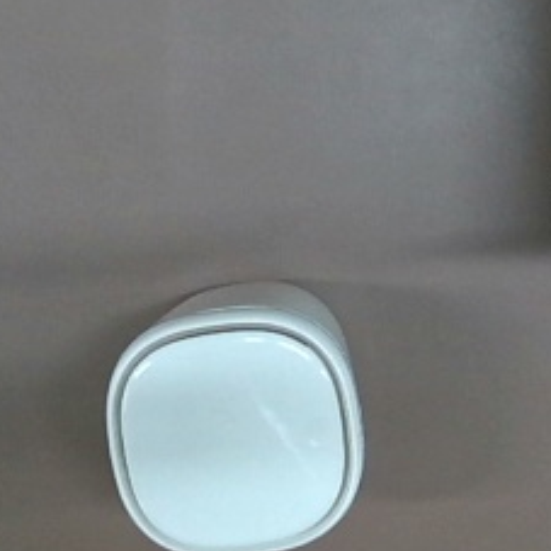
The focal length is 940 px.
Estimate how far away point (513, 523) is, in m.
0.638
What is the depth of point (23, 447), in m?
0.633
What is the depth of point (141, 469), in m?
0.490
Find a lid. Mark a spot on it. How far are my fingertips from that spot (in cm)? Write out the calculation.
Where the fingertips would meet: pixel (284, 549), depth ≈ 15.5 cm
Lid: pixel (231, 433), depth ≈ 48.7 cm
Ahead = object depth - fingertip depth = 48.7 - 15.5 = 33.2 cm
Right of the fingertips ≈ -4.8 cm
Down from the fingertips ≈ 5.3 cm
Total distance = sqrt(ahead^2 + right^2 + down^2) = sqrt(33.2^2 + (-4.8)^2 + 5.3^2) = 34.0 cm
